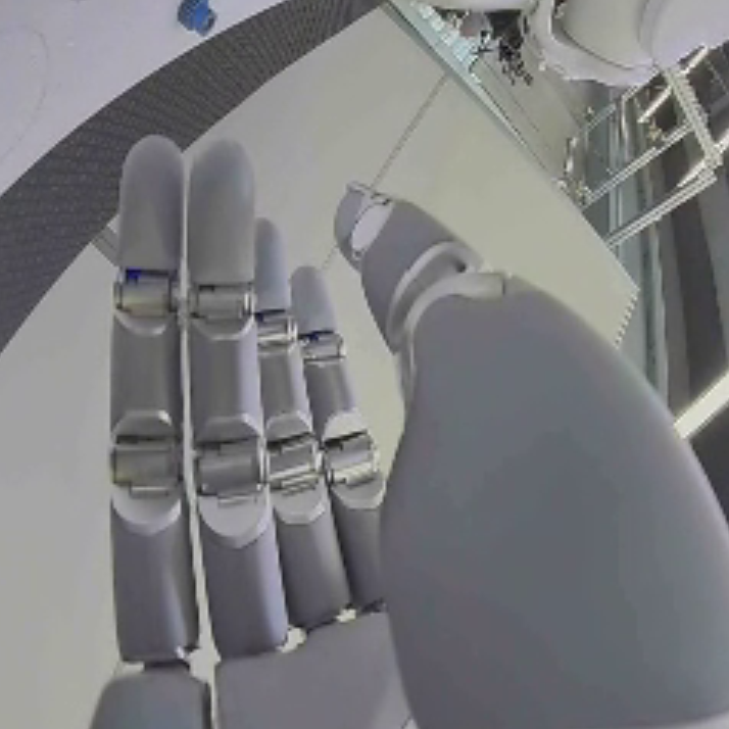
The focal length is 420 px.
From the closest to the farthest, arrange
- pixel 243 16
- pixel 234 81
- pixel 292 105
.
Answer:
pixel 243 16, pixel 234 81, pixel 292 105

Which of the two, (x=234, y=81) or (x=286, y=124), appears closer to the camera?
(x=234, y=81)

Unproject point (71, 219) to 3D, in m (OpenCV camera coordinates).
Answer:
(-0.250, -0.096, 0.301)

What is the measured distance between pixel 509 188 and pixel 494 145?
0.413 feet

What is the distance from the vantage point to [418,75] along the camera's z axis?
4.106ft

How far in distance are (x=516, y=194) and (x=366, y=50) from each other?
623 millimetres

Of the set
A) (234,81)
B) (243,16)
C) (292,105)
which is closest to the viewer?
(243,16)

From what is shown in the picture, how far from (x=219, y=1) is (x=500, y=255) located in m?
1.11

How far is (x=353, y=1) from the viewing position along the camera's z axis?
0.56m

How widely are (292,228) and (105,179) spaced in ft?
2.98

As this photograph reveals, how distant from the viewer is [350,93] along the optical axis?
122.1cm

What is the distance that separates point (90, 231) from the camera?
0.34 m

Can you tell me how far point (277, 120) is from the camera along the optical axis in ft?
3.87

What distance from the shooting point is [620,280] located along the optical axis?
1.25 m

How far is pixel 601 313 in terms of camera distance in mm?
1260

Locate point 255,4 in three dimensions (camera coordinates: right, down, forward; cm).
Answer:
(-11.0, -26.5, 33.0)

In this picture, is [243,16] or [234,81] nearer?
[243,16]

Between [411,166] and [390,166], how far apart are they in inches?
2.67

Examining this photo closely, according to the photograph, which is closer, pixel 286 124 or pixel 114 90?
pixel 114 90

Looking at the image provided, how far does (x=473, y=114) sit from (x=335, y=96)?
44.8cm

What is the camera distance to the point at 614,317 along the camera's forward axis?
126.7cm

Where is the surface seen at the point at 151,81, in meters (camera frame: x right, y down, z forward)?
(-0.174, -0.176, 0.282)

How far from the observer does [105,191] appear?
329 millimetres
